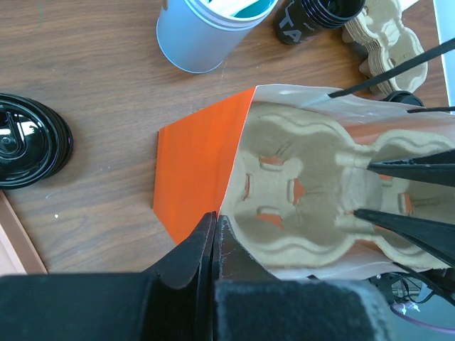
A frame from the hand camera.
Operator: The cup stays put; if you carried the black lid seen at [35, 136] there, would you move it right or left across the image?
1. left 2. right
Robot: 2
Operator: In screen terms, is the black lid up or down from the cup?
1. up 2. down
Robot: 2
Operator: Would the gripper's fingertips pass the cup on a forward move of 60cm?
1. Yes 2. No
Robot: 1
